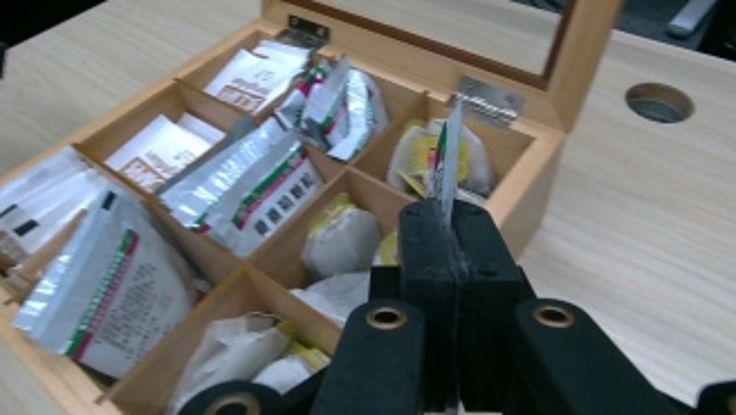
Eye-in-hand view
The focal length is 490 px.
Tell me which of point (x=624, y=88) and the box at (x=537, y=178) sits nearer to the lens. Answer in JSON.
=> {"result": "box at (x=537, y=178)"}
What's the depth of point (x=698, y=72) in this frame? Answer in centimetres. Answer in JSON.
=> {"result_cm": 38.1}
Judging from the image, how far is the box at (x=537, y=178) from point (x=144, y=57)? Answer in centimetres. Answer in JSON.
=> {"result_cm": 39.6}
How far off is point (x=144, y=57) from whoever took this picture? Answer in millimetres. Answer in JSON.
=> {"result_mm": 468}
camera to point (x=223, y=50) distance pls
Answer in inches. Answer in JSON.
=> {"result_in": 12.7}
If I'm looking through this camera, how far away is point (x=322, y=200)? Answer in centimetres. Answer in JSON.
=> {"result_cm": 23.4}
